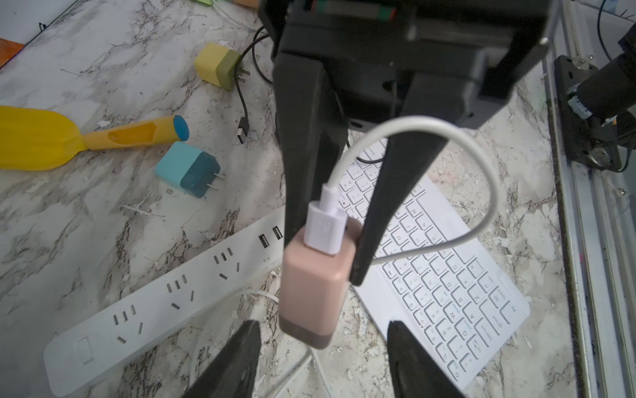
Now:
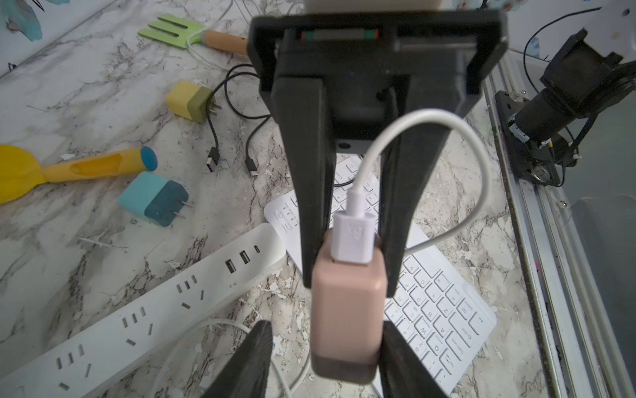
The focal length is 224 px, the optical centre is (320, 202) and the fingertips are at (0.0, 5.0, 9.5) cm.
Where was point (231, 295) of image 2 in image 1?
[264, 268]
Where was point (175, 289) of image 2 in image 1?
[212, 260]
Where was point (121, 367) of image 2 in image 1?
[168, 327]
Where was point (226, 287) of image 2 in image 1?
[260, 260]
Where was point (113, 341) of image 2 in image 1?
[160, 304]
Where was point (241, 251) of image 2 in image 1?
[274, 226]
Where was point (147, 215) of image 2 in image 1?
[183, 185]
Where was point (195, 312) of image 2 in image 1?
[232, 282]
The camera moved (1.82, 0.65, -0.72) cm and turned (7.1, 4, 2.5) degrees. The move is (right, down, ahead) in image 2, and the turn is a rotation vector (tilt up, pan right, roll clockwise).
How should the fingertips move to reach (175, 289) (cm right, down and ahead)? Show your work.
In image 1: (212, 260)
Lens distortion: small, but non-square pixels can throw off triangulation
Estimated depth ~ 19.1 cm
Right of the camera ~ -12.5 cm
Down from the camera ~ 7.0 cm
Offset = (right, down, depth) - fingertips = (-12.5, 7.0, 19.1) - (0.0, 5.0, 9.5) = (-12.5, 2.0, 9.6) cm
Would the fingertips close on that exact spot? no
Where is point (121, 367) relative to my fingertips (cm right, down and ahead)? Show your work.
In image 1: (168, 327)
Lens distortion: small
Without the rotation = (168, 327) rotated by (-7.1, -4, -2.5) degrees = (136, 383)
Disparity in y = 383 - 367 = 16 px
Pixels from centre = 383 - 202 = 181 px
Depth = (focal length * move down - pixels from centre * move ahead) / disparity = (224 * 0.65 - 181 * (-0.72)) / 16 = (145.6 - (-130.32)) / 16 = 275.92 / 16 = 17.2 cm
Right of the camera ~ -15.4 cm
Down from the camera ~ 11.9 cm
Offset = (right, down, depth) - fingertips = (-15.4, 11.9, 17.2) - (0.0, 5.0, 9.5) = (-15.4, 6.9, 7.7) cm
Would the fingertips close on that exact spot? no
